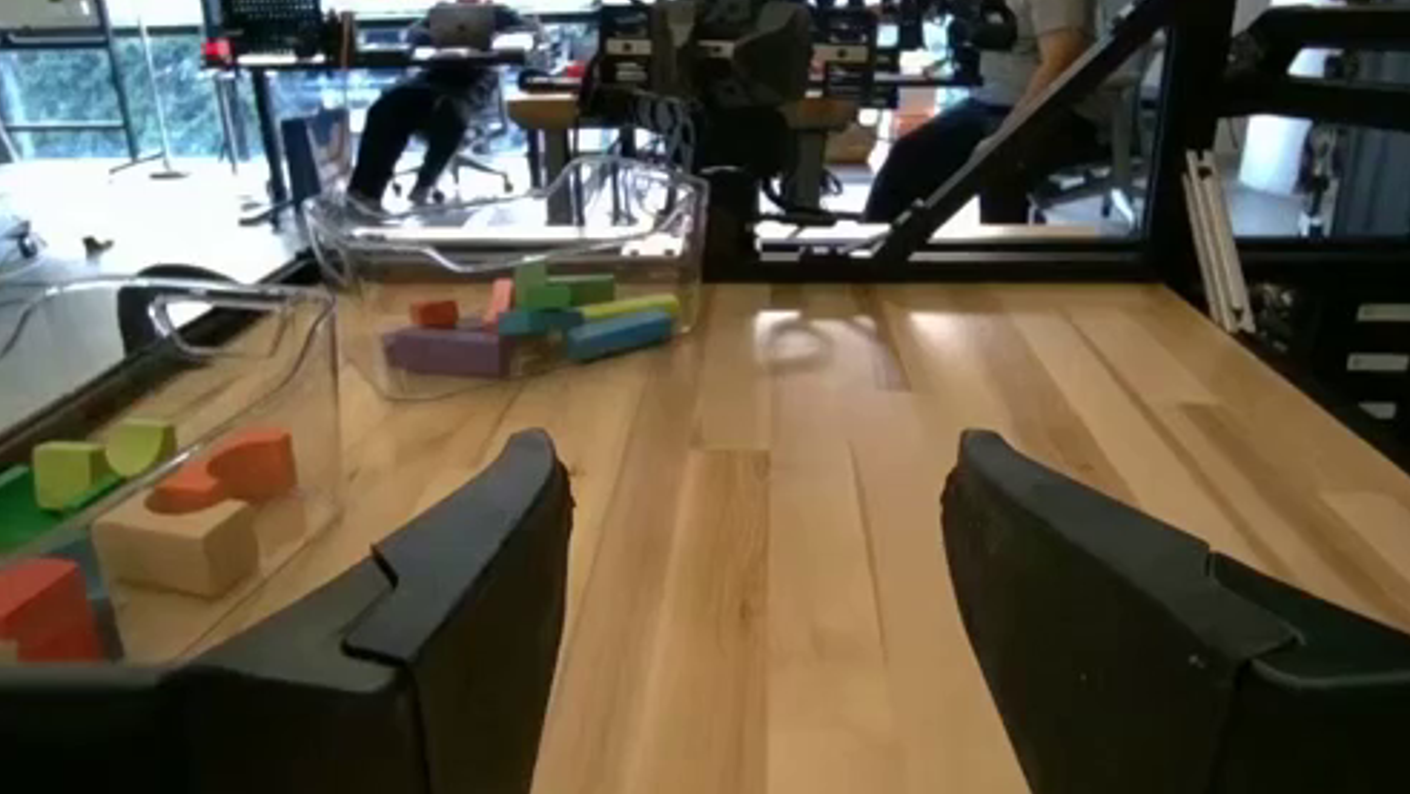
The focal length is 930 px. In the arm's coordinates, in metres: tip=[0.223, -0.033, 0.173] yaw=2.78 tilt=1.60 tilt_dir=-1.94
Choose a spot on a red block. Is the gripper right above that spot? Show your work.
Red block: at (24, 609)
Where the gripper would land: below the picture
Error right in the picture ~ -0.224 m
Error up in the picture ~ 0.156 m
Picture right, in the arm's axes = (cos(yaw), sin(yaw)) = (cos(2.78), sin(2.78)) = (-0.935, 0.354)
Picture up, in the arm's axes = (-sin(yaw), cos(yaw)) = (-0.354, -0.935)
Move = error right * picture right + error up * picture up = -0.224 * (-0.935, 0.354) + 0.156 * (-0.354, -0.935) = (0.154, -0.225) m
Target = tip + move = (0.223, -0.033) + (0.154, -0.225) = (0.377, -0.258) m
Length of the move = sqrt(0.154**2 + (-0.225)**2) = 0.273 m
Lined up (within 0.02 m)? 0.273 >= 0.02, so no
